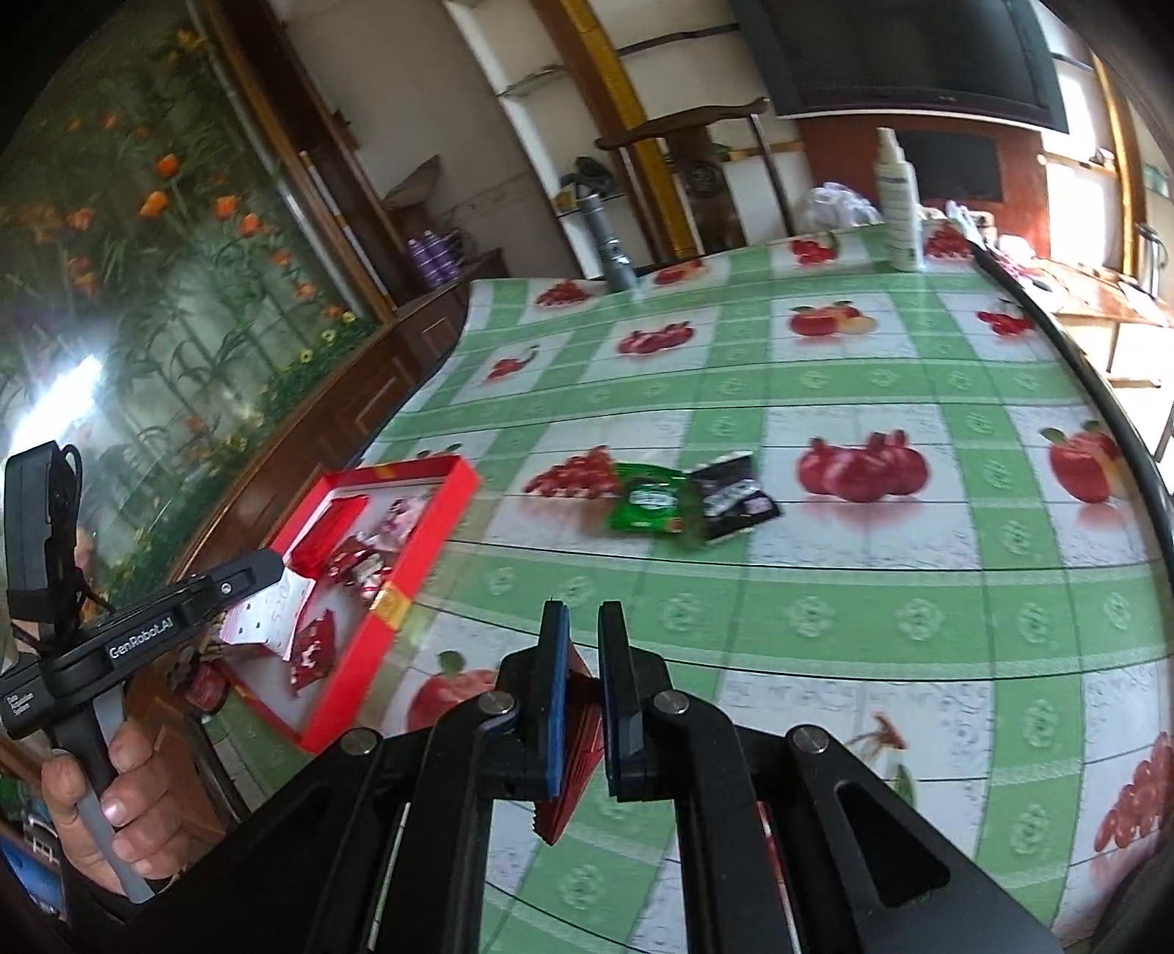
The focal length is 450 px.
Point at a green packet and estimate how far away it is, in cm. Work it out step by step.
Pixel: (650, 492)
Opposite edges: (620, 496), (679, 501)
Size in pixels = √((679 - 620)² + (501 - 496)²) = 59 px
Real size ≈ 3.6 cm
Distance = focal length × real size / size in pixels = 450 × 3.6 / 59 = 27.5 cm
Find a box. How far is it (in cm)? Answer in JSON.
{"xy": [320, 710], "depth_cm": 23.1}
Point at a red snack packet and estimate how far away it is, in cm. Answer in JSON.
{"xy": [585, 707], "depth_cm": 10.3}
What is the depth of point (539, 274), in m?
1.702
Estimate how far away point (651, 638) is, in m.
0.224
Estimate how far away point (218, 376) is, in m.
0.916
